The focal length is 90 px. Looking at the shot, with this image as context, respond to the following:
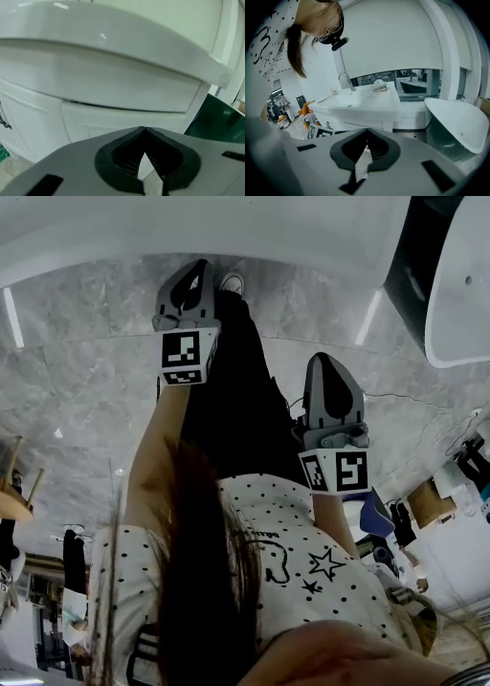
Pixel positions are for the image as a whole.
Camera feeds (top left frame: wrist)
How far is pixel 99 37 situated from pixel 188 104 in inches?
9.60

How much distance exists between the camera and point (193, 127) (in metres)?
0.553

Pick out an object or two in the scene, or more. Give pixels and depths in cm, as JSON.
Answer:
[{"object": "drawer", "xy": [108, 123], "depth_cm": 19.4}]

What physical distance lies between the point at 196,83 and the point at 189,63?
94 millimetres

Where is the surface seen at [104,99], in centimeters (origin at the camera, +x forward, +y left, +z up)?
(16.8, 3.4, -0.3)

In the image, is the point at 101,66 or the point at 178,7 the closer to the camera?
the point at 101,66

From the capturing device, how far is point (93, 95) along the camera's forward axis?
161 millimetres

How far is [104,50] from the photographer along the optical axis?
3.66 inches

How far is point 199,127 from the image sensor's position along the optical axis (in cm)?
50.4

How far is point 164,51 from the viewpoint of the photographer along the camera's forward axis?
92 mm

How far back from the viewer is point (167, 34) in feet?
0.265

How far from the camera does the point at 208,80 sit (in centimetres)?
11.5

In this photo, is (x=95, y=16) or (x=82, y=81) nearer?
(x=95, y=16)

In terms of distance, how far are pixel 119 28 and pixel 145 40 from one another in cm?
3.3

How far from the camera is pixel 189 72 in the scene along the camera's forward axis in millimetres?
107

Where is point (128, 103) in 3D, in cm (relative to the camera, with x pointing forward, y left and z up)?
(17.5, -1.2, -1.2)

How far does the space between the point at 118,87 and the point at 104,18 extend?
10.6 cm

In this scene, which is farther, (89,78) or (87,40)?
(89,78)
